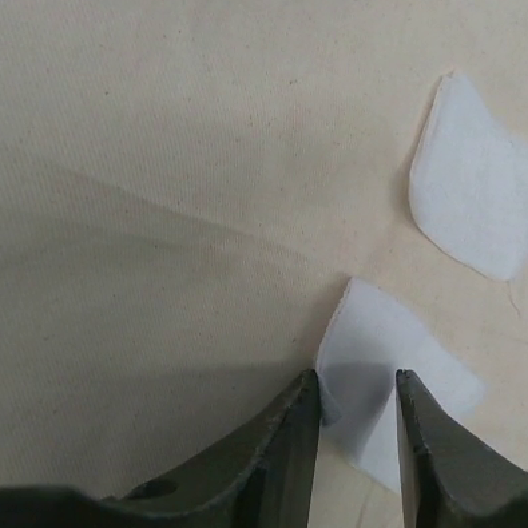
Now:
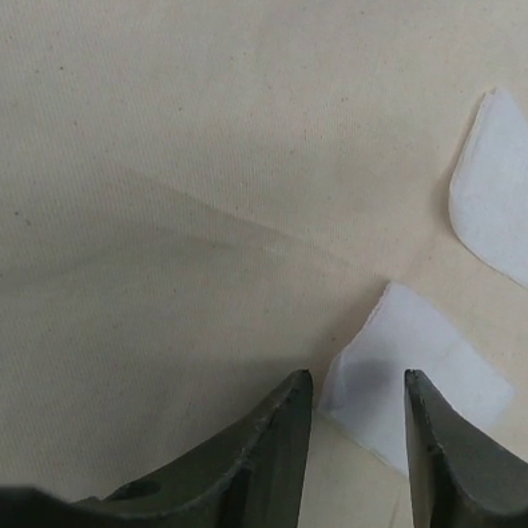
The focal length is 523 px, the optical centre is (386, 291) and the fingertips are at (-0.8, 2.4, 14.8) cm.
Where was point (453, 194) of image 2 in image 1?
[414, 183]
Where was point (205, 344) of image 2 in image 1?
[150, 351]
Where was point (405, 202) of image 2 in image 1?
[363, 192]
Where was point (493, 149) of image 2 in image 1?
[453, 134]
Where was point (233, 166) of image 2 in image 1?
[171, 156]
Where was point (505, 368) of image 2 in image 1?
[472, 361]
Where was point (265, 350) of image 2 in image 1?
[220, 355]
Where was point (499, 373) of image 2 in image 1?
[466, 367]
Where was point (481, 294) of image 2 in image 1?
[446, 287]
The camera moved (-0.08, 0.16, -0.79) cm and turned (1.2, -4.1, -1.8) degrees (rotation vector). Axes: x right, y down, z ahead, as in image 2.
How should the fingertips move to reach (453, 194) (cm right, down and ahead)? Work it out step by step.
Match in image 1: (414, 183)
Lens distortion: small
With the camera's turn undone = (414, 183) rotated by (-1.2, 4.1, 1.8) degrees = (455, 195)
Parallax in x = 455 − 453 = 2 px, too small to triangulate
Depth ≈ 16.4 cm
Right of the camera = (x − centre x) × depth ÷ focal length = (453 − 386) × 16.4 ÷ 523 = 2.1 cm
Down from the camera = (y − centre y) × depth ÷ focal length = (194 − 291) × 16.4 ÷ 523 = -3.0 cm
From the fingertips = (right, down, depth) − fingertips = (2.1, -3.0, 16.4) − (-0.8, 2.4, 14.8) = (2.9, -5.4, 1.6) cm
If I closed now, would that point be between the fingertips? no
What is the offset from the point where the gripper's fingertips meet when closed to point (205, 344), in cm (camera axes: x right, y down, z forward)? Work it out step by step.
Match in image 1: (150, 351)
Lens distortion: small
With the camera's turn undone = (150, 351) rotated by (-1.2, 4.1, 1.8) degrees = (191, 354)
Parallax in x = 191 − 205 = -14 px
Pixels from centre = 191 − 386 = -195 px
Depth = (focal length × move right − pixels from centre × move ahead) ÷ parallax = (523 × (-0.08) − (-195) × (-0.79)) ÷ (-14) = (-41.84 − 154.05) ÷ (-14) = -195.89 ÷ (-14) = 14.0 cm
Right of the camera = (x − centre x) × depth ÷ focal length = (205 − 386) × 14.0 ÷ 523 = -4.8 cm
Down from the camera = (y − centre y) × depth ÷ focal length = (344 − 291) × 14.0 ÷ 523 = 1.4 cm
From the fingertips = (right, down, depth) − fingertips = (-4.8, 1.4, 14.0) − (-0.8, 2.4, 14.8) = (-4.0, -1.0, -0.8) cm
If I closed now, would that point be between the fingertips? maybe
